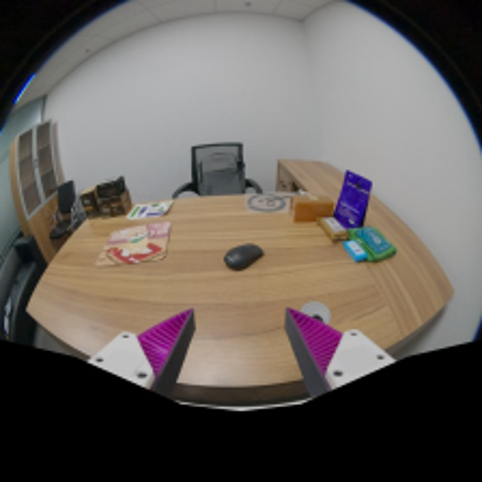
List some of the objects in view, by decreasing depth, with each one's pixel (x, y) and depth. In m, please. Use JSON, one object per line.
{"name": "black mesh office chair", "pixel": [216, 168], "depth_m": 1.317}
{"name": "orange cardboard box", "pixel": [304, 207], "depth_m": 0.613}
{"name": "purple pouch bag", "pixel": [351, 207], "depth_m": 0.577}
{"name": "blue small box", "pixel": [353, 248], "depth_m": 0.487}
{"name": "green wipes packet", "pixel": [377, 248], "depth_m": 0.470}
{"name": "black computer mouse", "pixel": [242, 257], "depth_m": 0.463}

